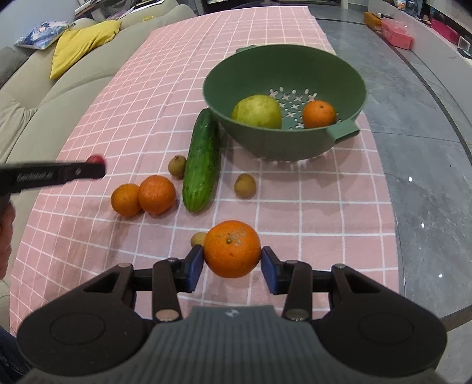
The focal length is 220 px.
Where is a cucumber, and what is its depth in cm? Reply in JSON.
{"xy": [203, 161], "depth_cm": 25.0}
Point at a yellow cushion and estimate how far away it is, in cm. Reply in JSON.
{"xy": [79, 44], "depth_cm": 78.0}
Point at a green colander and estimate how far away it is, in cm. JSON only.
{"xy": [348, 73], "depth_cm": 22.9}
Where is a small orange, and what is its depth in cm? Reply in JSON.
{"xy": [319, 114], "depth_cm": 24.8}
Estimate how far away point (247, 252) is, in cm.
12.9
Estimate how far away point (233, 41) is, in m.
0.474
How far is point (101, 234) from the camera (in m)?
0.270
